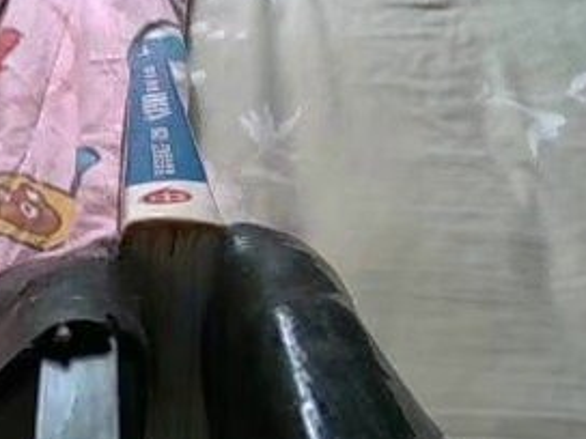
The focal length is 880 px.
Where along the depth axis is the point at column 563, row 220, counting from the camera? Reply in plain English.
The point at column 563, row 220 sits 57.4 cm from the camera.
Quick one: depth of the point at column 91, row 29? Reply in plain English.
The point at column 91, row 29 has a depth from the camera of 68.5 cm.
What depth would a depth sensor at the camera report for the point at column 76, row 173? Reply in plain English.
The estimated depth of the point at column 76, row 173 from the camera is 56.0 cm.
